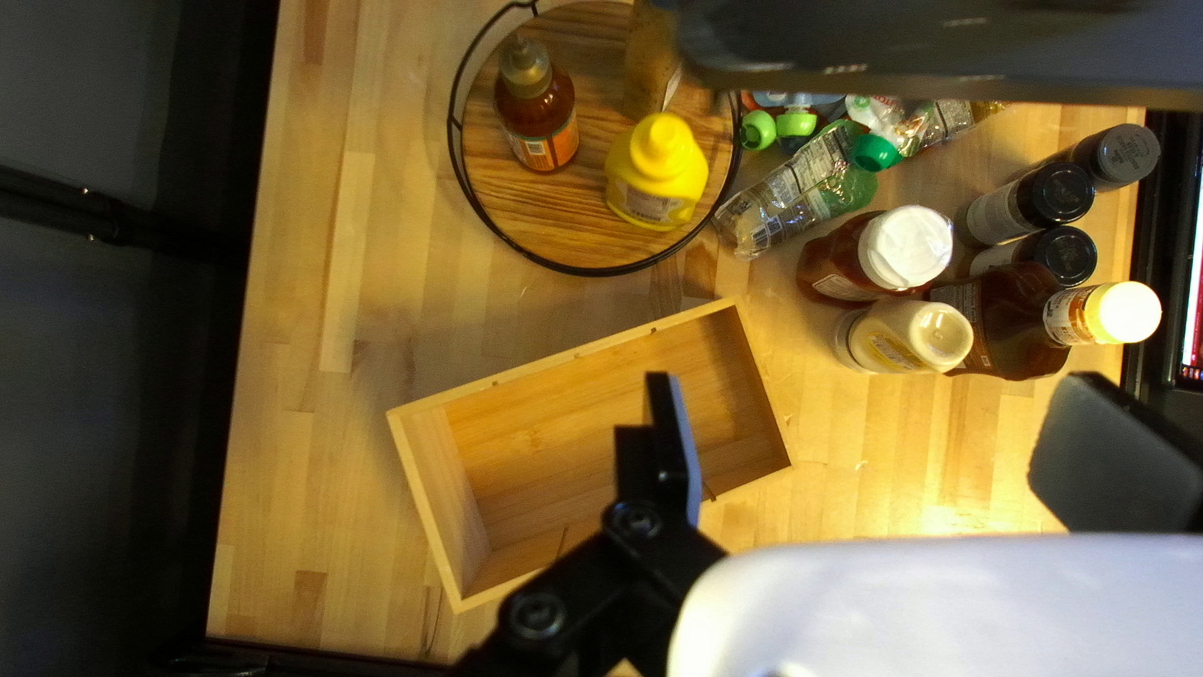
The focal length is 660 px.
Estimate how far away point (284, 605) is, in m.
0.575
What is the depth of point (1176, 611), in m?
0.071
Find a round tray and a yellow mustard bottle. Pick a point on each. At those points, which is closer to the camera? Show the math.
Round tray: pixel (545, 210), depth: about 55.2 cm
Yellow mustard bottle: pixel (658, 170), depth: about 41.4 cm
Depths: 41.4 < 55.2
Closer: yellow mustard bottle
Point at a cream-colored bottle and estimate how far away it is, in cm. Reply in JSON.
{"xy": [904, 337], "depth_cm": 44.0}
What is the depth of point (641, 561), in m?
0.098
